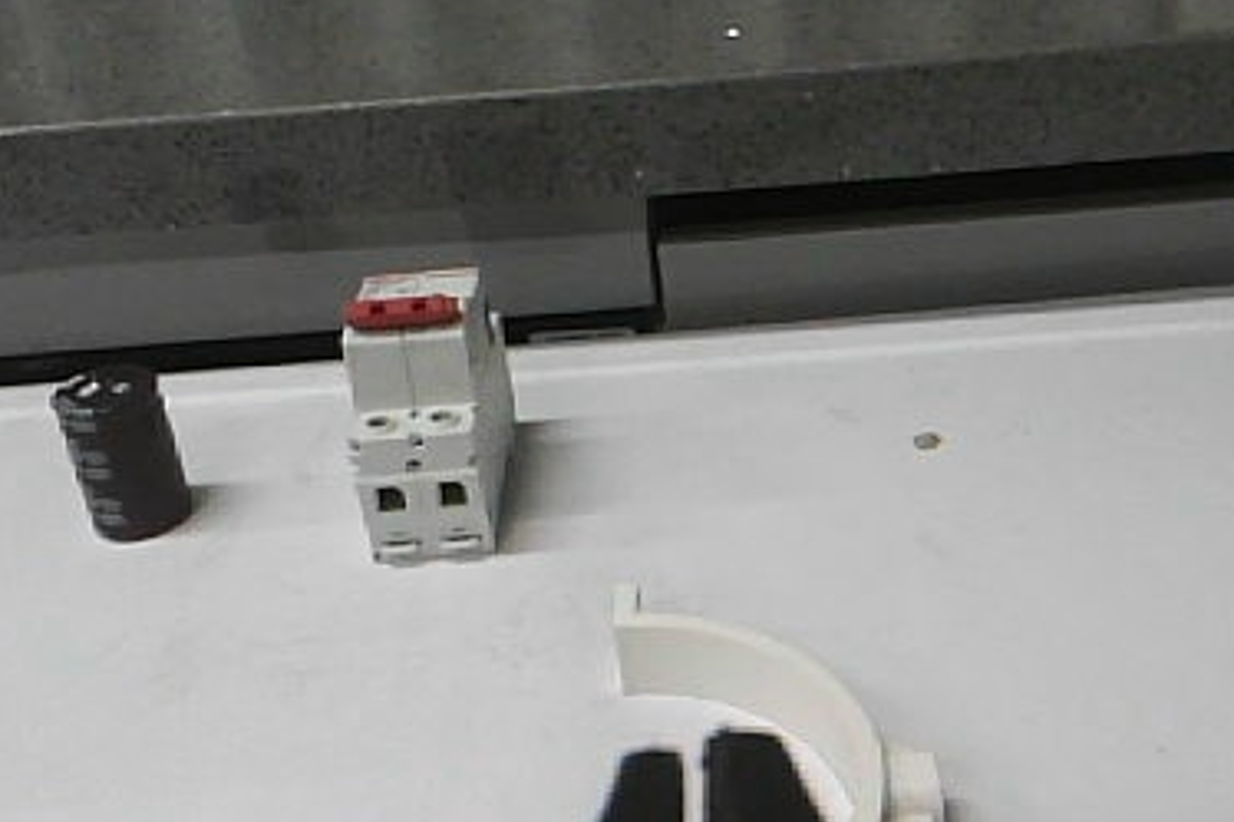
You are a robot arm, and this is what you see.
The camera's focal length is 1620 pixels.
Question: Where along the depth axis is the black cylindrical capacitor, counting from the camera? Report lengths in millimeters.
Answer: 482

Question: The black cylindrical capacitor — how long is it? Report lengths in millimeters.
Answer: 53

